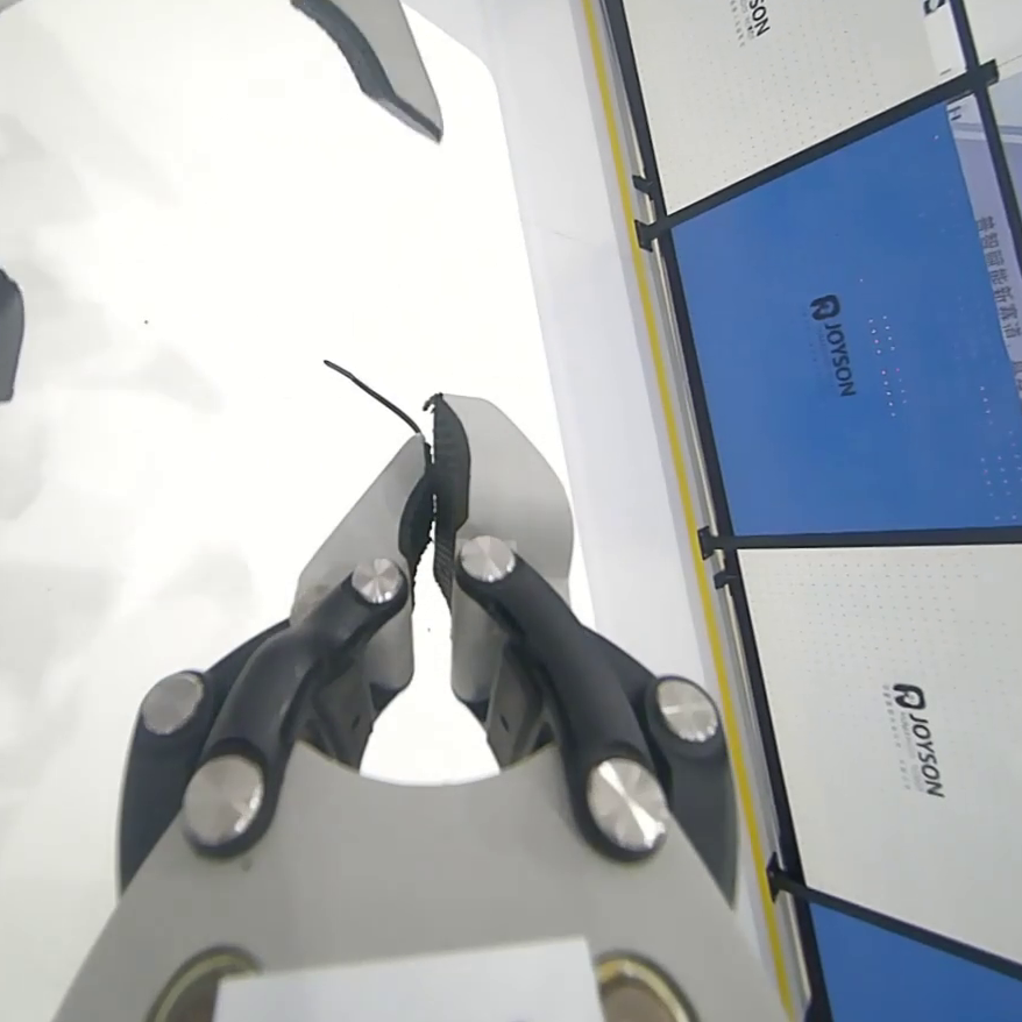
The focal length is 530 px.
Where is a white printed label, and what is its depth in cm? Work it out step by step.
Location: (401, 1021)
Opposite edges: (213, 1011), (600, 1011)
Span in the image = 600 − 213 = 387 px
True span ≈ 3.2 cm
Distance = focal length × true span ÷ span in the image = 530 × 3.2 ÷ 387 = 4.4 cm
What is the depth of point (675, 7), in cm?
214.1
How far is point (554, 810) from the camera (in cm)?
5.7
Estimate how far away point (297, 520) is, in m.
0.33
